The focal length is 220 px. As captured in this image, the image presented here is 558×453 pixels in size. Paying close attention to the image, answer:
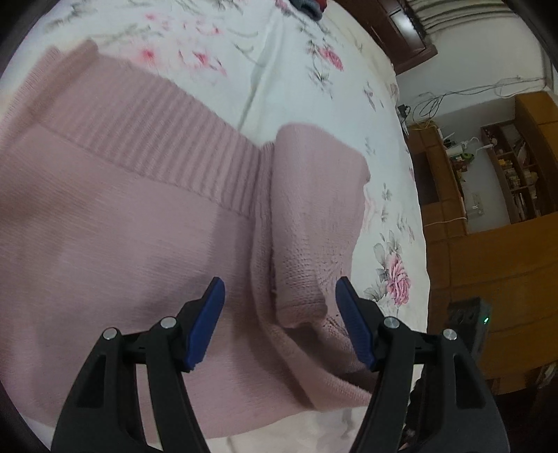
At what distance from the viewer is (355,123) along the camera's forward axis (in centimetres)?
38.3

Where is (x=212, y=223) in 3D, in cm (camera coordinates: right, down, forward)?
(-4.9, -0.4, 14.8)

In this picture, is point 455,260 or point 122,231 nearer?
point 122,231

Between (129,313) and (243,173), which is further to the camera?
(243,173)

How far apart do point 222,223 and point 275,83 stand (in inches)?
8.77

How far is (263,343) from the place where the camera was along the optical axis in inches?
5.78

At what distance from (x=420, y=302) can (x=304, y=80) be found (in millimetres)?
609

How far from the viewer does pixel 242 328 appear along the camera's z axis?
5.67 inches

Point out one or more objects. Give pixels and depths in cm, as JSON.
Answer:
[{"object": "floral bedsheet", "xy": [314, 70], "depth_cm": 33.6}, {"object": "sleeve", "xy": [314, 208], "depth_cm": 13.6}, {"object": "pink knit sweater", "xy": [122, 227], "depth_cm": 10.7}]

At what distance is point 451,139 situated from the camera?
152.9cm

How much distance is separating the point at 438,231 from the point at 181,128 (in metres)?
1.75

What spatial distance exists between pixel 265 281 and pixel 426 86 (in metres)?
2.13

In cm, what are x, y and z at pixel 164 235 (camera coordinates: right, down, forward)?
(-7.7, 0.4, 12.6)

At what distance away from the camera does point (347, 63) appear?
0.48 m

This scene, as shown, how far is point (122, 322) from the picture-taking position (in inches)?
3.70

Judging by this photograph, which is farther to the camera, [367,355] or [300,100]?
[300,100]

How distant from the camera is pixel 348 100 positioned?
40.0 cm

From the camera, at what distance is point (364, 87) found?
0.53 m
